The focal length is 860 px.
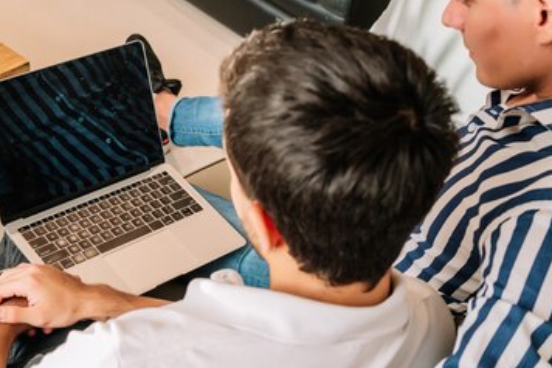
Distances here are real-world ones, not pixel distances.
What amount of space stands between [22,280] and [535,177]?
710mm

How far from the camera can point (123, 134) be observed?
5.10 feet

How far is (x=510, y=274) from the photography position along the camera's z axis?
3.35ft

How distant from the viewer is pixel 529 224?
1062 millimetres

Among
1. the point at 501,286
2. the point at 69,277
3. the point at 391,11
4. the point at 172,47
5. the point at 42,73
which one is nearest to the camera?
the point at 501,286

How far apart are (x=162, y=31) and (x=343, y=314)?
6.93 ft

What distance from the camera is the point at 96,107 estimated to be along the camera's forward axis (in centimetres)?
149

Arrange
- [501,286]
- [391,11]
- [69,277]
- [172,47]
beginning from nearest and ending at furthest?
1. [501,286]
2. [69,277]
3. [391,11]
4. [172,47]

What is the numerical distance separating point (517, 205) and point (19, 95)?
805 millimetres

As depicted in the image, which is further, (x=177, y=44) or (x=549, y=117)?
(x=177, y=44)

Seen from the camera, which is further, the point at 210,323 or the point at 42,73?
the point at 42,73

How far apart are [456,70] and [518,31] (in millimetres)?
455

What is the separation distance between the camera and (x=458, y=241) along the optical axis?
48.8 inches

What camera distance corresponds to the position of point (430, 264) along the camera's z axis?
127 centimetres

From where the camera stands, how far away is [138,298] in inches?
49.1

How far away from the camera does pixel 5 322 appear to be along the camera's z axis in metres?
1.15

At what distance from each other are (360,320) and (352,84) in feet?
0.73

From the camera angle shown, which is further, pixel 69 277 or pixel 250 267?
pixel 250 267

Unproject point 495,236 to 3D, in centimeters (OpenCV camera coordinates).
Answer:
(27, 7, 109)

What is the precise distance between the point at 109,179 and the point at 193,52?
48.0 inches

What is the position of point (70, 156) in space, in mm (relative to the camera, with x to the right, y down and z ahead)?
(-362, -49, 1498)

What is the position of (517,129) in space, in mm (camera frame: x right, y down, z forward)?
(345, -77, 1252)

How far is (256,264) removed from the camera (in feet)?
5.02
